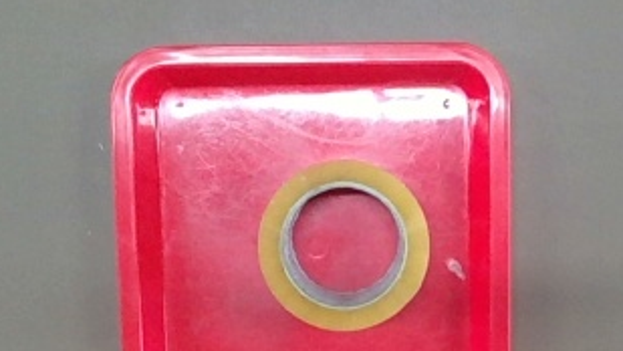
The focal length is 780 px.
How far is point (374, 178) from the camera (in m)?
0.504
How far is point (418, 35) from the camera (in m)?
0.546
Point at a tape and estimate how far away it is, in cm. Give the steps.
Location: (329, 309)
Edges: (259, 245), (428, 245)
Size in pixels = 428 - 259 = 169 px
Real size ≈ 11.0 cm
Distance from the camera = focal length · real size / size in pixels = 780 · 11.0 / 169 = 50.8 cm
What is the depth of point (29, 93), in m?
0.543
